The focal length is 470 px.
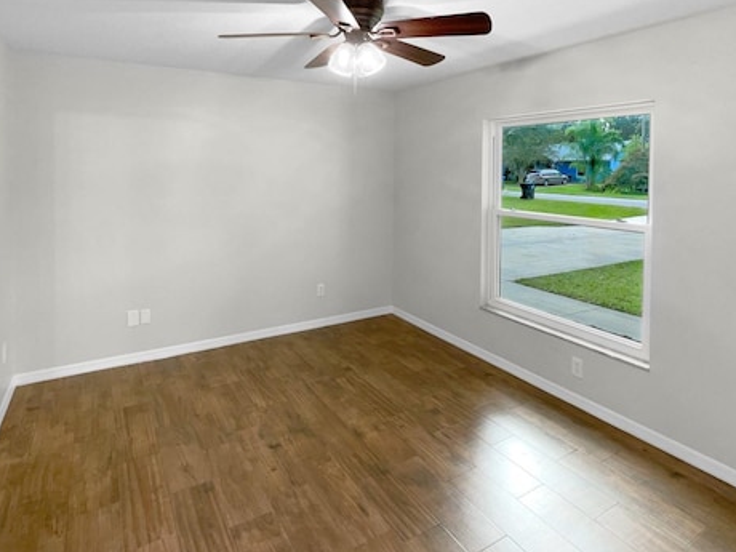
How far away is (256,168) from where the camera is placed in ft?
13.6

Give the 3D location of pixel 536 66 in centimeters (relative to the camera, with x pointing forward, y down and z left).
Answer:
(322, -147, -118)

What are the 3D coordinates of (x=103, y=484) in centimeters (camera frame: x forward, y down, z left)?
(242, 103, 132)

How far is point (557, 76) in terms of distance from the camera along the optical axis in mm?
3082

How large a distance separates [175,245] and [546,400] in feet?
10.2

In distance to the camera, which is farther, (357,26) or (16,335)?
(16,335)

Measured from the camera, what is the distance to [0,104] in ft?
9.23

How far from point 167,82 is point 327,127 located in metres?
1.44

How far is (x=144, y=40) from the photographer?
2893 millimetres

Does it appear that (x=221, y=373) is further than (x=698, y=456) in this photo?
Yes

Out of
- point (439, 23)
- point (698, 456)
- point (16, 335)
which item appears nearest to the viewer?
point (439, 23)

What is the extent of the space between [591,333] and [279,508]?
223 centimetres

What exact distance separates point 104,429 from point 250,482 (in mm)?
1118

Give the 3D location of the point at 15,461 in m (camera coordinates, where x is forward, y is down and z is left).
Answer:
(2.58, 0.98, 1.89)

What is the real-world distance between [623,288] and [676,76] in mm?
1282

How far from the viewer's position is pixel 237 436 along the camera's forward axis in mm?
2866

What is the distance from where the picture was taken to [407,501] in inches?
90.5

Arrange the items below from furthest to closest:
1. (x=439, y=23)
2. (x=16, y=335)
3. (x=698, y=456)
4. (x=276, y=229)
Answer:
(x=276, y=229)
(x=16, y=335)
(x=698, y=456)
(x=439, y=23)

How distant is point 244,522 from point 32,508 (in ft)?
3.26

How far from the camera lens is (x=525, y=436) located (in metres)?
2.85

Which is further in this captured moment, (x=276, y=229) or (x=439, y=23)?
(x=276, y=229)

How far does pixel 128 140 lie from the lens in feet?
11.8

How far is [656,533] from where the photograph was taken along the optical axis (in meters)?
2.09
